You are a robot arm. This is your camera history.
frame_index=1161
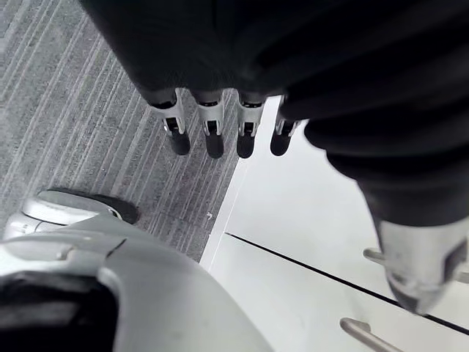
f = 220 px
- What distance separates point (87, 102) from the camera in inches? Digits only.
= 21.6
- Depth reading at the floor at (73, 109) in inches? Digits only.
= 21.2
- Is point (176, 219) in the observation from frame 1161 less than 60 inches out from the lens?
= yes
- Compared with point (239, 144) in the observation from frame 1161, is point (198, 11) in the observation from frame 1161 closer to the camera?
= yes
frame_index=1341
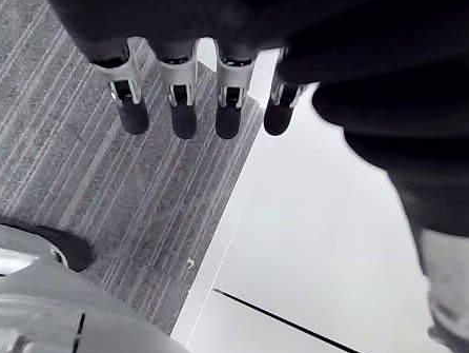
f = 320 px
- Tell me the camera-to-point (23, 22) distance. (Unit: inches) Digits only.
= 22.9
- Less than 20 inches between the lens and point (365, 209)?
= yes
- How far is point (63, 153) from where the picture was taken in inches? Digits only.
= 23.3
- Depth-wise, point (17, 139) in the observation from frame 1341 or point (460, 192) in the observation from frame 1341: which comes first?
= point (460, 192) in the observation from frame 1341
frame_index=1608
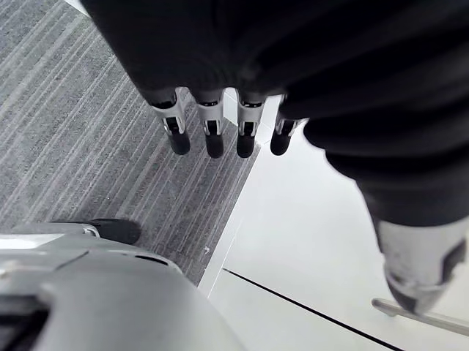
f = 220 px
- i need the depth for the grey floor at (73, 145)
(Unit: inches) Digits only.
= 21.7
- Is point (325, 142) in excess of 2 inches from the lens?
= yes
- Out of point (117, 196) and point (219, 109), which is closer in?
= point (219, 109)
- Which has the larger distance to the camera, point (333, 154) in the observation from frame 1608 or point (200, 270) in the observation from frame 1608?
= point (200, 270) in the observation from frame 1608
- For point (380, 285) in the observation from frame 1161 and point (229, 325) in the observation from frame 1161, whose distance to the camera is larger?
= point (380, 285) in the observation from frame 1161
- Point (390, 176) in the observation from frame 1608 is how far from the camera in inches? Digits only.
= 2.6
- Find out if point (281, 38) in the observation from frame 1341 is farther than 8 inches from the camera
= no
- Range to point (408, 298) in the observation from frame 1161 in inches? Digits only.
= 4.6
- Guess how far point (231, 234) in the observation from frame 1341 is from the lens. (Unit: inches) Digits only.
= 24.5
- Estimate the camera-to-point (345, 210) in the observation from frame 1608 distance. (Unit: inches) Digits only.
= 13.4
